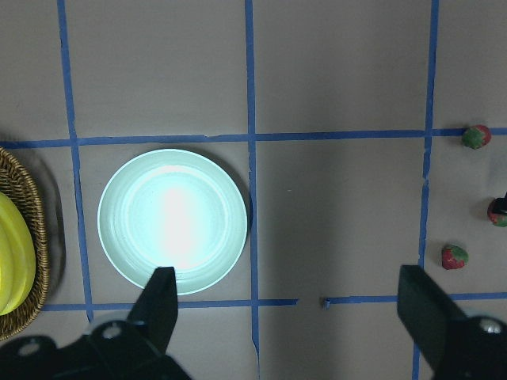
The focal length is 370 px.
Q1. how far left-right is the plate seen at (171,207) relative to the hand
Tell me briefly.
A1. Just about 139 millimetres left.

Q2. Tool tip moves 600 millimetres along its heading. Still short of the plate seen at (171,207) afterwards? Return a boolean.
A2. false

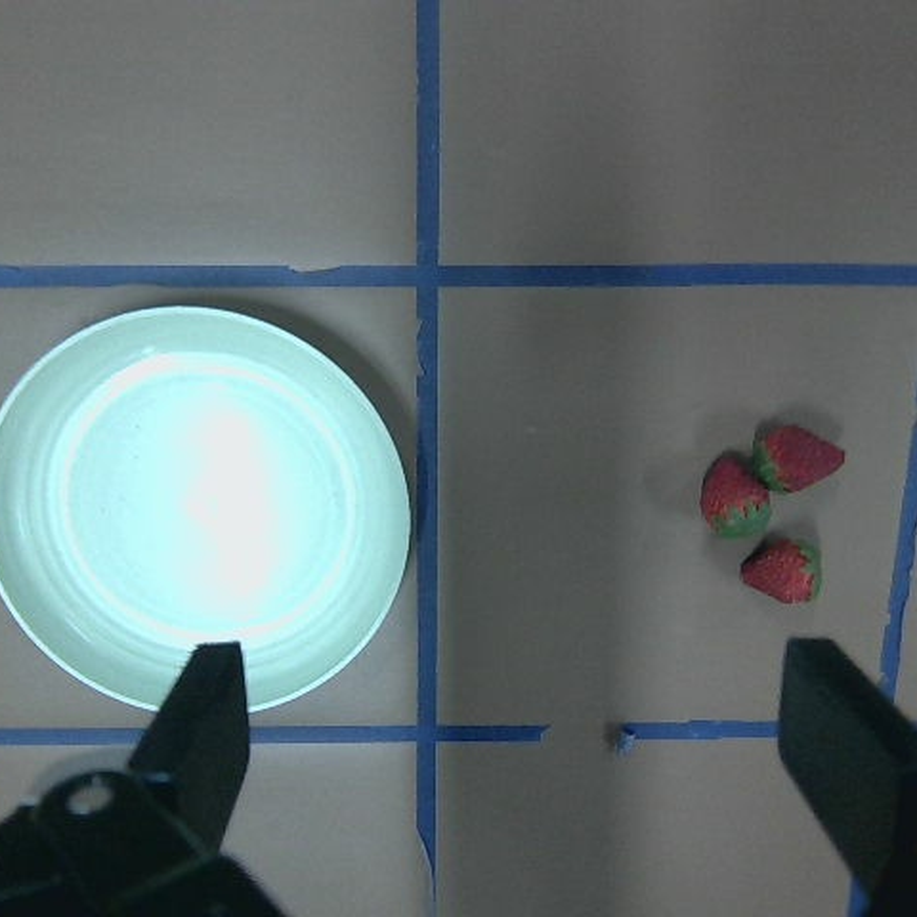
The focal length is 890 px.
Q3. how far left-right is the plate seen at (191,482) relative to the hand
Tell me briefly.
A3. Just about 139 millimetres left.

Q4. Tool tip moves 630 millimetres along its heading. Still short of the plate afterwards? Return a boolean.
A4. false

